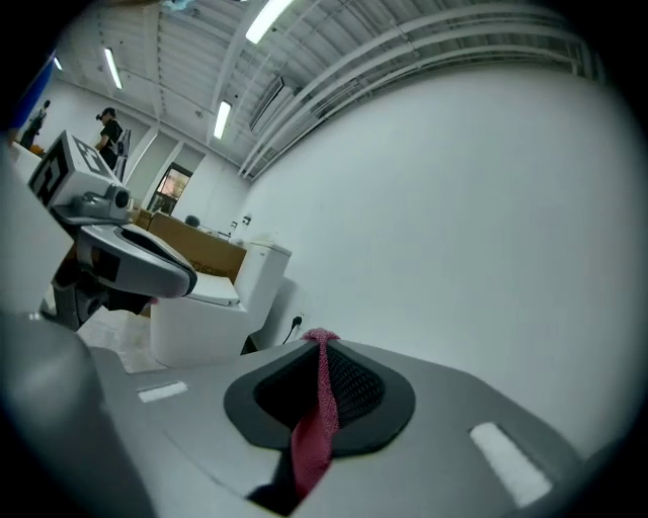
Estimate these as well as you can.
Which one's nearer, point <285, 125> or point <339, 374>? Point <339, 374>.
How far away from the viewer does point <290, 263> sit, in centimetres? 91 cm.
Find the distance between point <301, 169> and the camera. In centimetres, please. 146 cm.
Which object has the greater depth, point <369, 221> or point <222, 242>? Point <222, 242>.
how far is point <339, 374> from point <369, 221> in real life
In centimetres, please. 62 cm.
